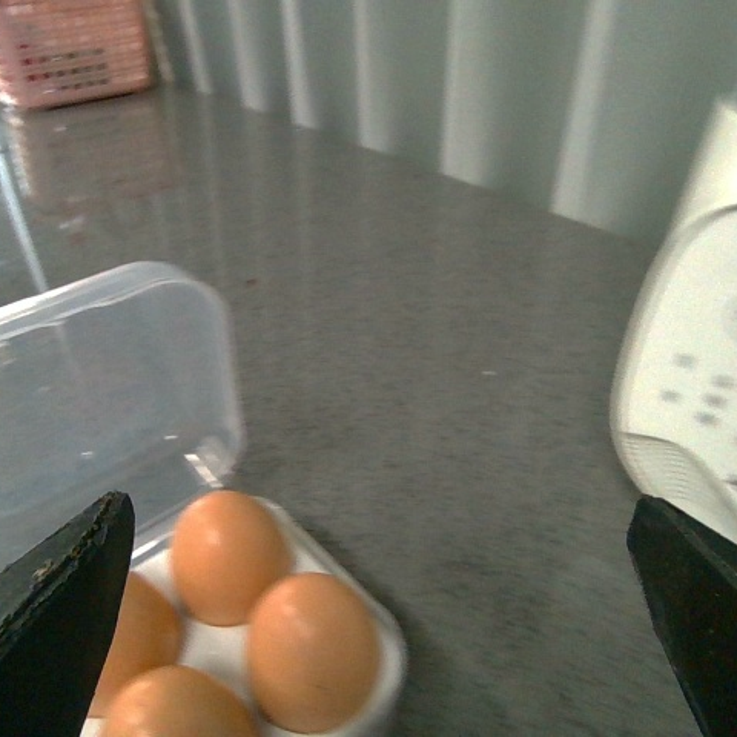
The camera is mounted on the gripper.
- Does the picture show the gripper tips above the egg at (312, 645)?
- Yes.
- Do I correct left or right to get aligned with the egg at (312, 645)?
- Left, I think.
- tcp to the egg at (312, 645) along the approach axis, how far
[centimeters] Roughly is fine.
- 4 cm from the fingertips.
